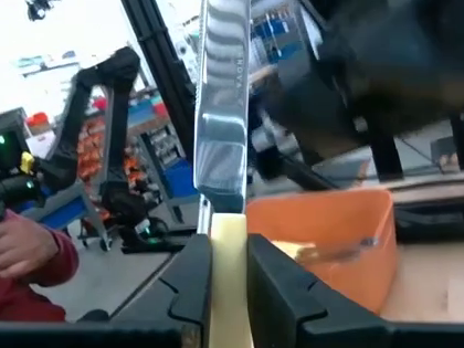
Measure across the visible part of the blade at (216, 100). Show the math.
Real size: about 1.5 cm
Edge pixels: (197, 100), (247, 101)
Apparent size = sqrt((247 - 197)^2 + (101 - 100)^2) = 50 px
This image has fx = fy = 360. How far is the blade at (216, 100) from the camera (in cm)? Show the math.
Distance = focal length * real size / apparent size = 360 * 1.5 / 50 = 10.8 cm
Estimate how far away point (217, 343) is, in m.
0.10
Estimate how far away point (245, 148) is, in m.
0.11
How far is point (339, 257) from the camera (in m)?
0.32
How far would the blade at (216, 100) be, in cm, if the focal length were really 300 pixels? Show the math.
Distance = focal length * real size / apparent size = 300 * 1.5 / 50 = 9.0 cm
